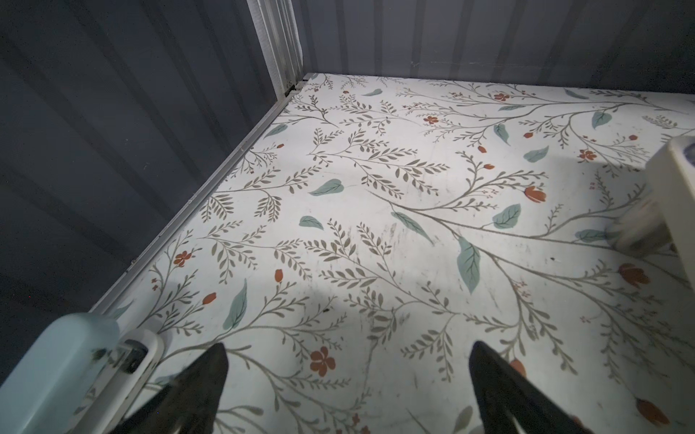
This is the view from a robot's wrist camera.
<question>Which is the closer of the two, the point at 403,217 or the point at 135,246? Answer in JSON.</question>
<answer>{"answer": "point at 403,217"}</answer>
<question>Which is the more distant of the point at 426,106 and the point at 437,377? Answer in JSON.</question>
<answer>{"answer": "point at 426,106"}</answer>
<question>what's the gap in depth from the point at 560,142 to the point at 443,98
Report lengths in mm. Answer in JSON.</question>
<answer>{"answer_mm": 64}</answer>
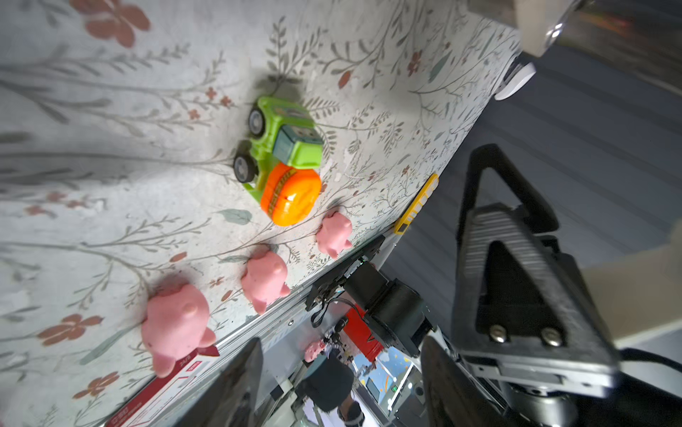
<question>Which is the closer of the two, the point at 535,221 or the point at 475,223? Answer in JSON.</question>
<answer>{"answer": "point at 475,223"}</answer>
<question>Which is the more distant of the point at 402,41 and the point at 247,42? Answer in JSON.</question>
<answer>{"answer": "point at 402,41"}</answer>
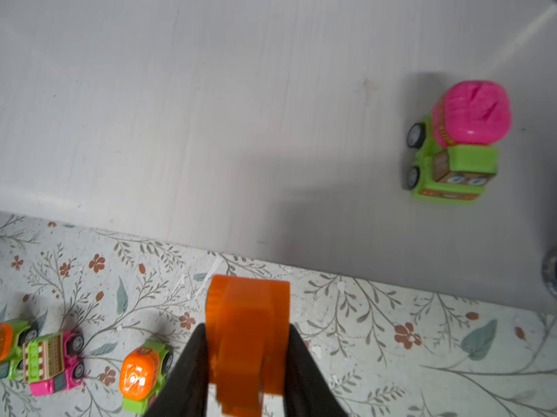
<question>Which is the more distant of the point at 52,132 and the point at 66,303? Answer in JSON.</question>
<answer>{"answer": "point at 66,303"}</answer>
